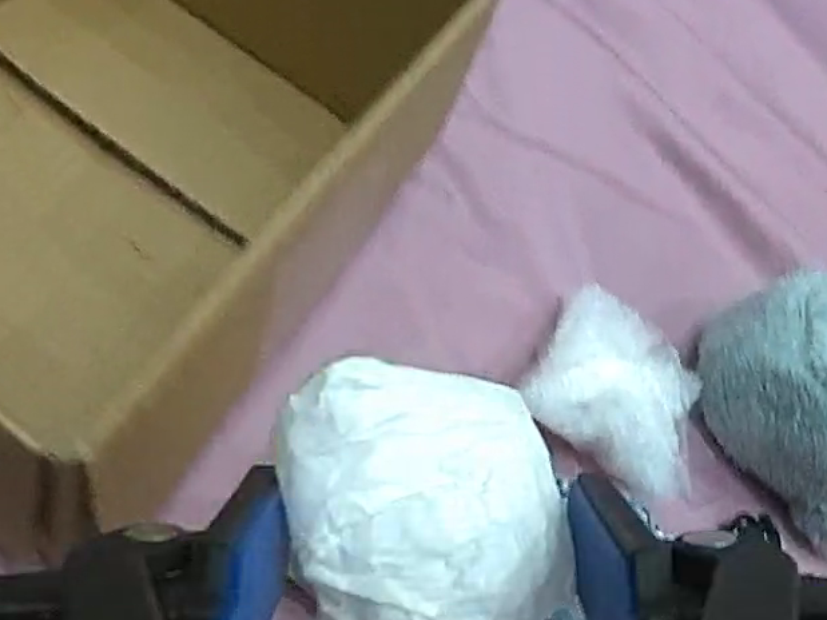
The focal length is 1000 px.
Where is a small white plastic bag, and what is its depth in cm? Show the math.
Pixel: (611, 388)
Endpoints: (551, 337), (687, 452)
Size in pixels = sqrt((687 - 551)^2 + (452 - 337)^2) = 178 px
Real size ≈ 6.0 cm
Distance = focal length * real size / size in pixels = 1000 * 6.0 / 178 = 33.7 cm
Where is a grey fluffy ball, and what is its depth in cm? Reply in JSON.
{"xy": [824, 401], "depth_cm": 30.3}
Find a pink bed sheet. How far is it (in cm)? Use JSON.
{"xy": [712, 112], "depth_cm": 44.3}
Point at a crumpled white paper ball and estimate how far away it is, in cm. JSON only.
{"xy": [420, 503], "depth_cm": 13.0}
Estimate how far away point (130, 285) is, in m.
0.292
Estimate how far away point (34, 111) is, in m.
0.309
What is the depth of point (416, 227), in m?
0.351
